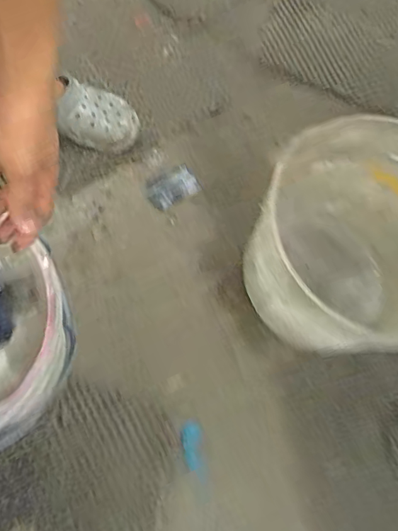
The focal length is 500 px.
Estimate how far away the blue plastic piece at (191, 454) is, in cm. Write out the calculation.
Edge pixels: (192, 420), (198, 479)
Actual span ~ 9.5 cm
Apparent span = sqrt((198 - 192)**2 + (479 - 420)**2) = 59 px
Distance = focal length * actual span / apparent span = 500 * 9.5 / 59 = 80.5 cm
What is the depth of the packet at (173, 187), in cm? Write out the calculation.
Edge pixels: (147, 200), (193, 174)
Actual span ~ 10.6 cm
Apparent span = sqrt((193 - 147)**2 + (200 - 174)**2) = 53 px
Distance = focal length * actual span / apparent span = 500 * 10.6 / 53 = 100.0 cm
